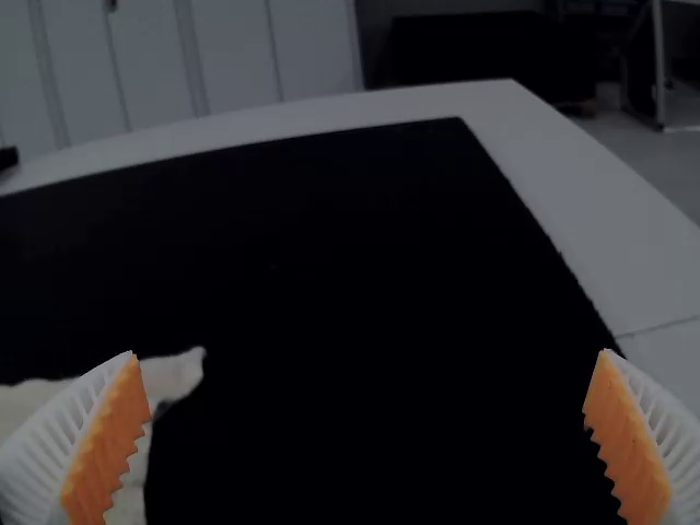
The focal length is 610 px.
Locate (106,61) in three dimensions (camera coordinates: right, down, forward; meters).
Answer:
(-1.503, -1.269, 3.116)

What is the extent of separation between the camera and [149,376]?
1.377 ft

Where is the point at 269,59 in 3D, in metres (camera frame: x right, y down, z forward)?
(-0.503, -1.219, 3.224)

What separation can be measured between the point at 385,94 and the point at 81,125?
114.61 inches

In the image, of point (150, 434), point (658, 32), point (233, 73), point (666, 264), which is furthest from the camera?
point (233, 73)

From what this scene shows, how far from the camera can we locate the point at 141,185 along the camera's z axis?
77.4cm

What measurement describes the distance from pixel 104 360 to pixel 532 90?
309.3cm

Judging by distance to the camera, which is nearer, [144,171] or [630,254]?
[630,254]

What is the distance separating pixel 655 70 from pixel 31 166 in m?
2.985

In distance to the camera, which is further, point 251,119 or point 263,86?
point 263,86

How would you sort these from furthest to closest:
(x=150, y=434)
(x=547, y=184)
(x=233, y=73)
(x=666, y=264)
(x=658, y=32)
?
1. (x=233, y=73)
2. (x=658, y=32)
3. (x=547, y=184)
4. (x=666, y=264)
5. (x=150, y=434)

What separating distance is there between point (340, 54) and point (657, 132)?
1.855 metres

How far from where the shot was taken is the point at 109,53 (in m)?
3.092

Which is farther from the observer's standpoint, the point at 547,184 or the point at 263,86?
the point at 263,86

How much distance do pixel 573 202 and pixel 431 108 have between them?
40.7 cm

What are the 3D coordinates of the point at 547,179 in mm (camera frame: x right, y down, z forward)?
(228, -113, 691)

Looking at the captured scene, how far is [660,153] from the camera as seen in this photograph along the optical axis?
261.9cm

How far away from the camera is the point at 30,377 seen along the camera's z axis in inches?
16.92

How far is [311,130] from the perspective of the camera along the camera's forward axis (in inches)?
36.51

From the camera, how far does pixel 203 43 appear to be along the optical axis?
10.281 ft

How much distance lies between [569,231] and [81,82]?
3.396 meters

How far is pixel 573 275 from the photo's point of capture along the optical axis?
0.484 metres

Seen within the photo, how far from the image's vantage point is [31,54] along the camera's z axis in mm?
2988
